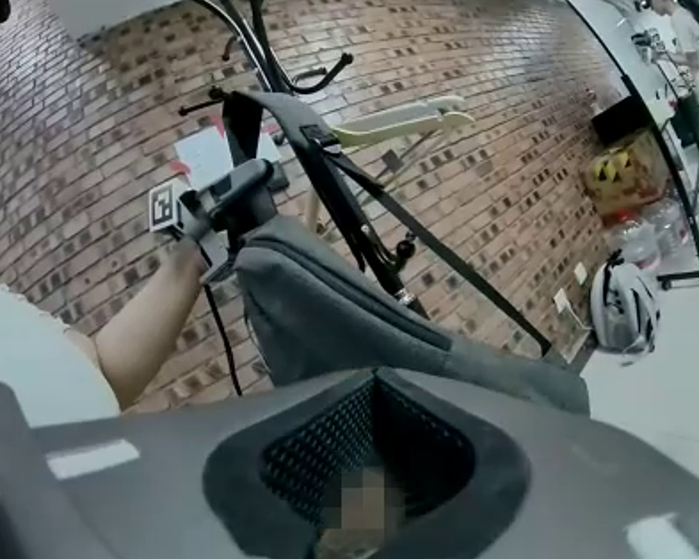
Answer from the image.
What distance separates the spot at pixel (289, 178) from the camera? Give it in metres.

~0.810 metres.

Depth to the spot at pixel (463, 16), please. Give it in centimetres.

~105.4 centimetres.

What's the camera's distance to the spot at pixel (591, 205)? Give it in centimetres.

~117.2 centimetres.

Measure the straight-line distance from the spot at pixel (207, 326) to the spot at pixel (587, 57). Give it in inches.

~135.9 inches.

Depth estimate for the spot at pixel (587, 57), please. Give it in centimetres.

~140.6 centimetres.

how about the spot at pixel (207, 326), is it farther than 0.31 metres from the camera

Yes.

